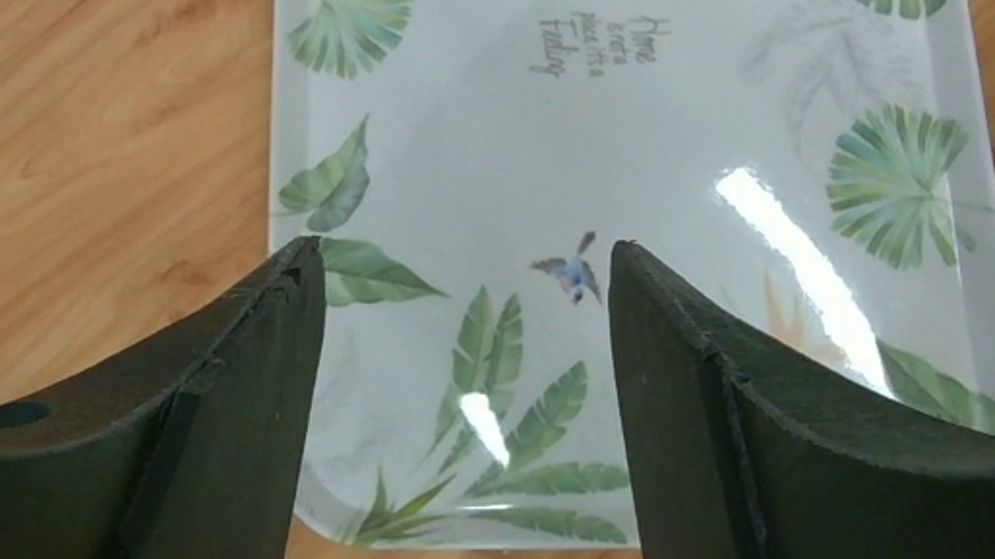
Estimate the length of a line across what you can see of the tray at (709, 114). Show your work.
True size ≈ 31.3 cm
Edge pixels: (271, 122), (984, 109)
Apparent size = √((984 − 271)² + (122 − 109)²) = 713 px
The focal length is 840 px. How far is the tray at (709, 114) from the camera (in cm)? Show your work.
Distance from the camera = focal length × true size ÷ apparent size = 840 × 31.3 ÷ 713 = 36.9 cm
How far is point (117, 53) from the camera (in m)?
0.409
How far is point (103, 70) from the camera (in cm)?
40.8
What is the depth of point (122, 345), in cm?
37.9
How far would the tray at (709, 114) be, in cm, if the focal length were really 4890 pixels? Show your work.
Distance from the camera = focal length × true size ÷ apparent size = 4890 × 31.3 ÷ 713 = 214.7 cm
